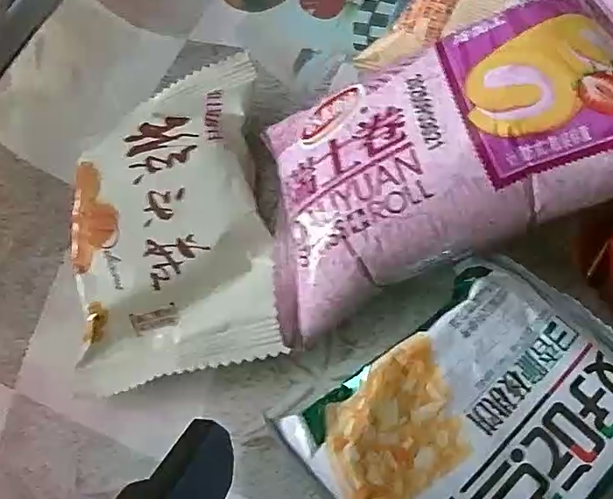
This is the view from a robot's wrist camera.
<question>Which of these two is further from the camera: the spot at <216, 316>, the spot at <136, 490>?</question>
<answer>the spot at <216, 316></answer>
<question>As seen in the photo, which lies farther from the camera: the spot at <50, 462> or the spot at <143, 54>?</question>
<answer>the spot at <143, 54></answer>
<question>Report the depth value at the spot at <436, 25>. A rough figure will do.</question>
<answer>13 cm</answer>
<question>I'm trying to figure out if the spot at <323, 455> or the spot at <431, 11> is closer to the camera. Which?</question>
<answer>the spot at <323, 455></answer>
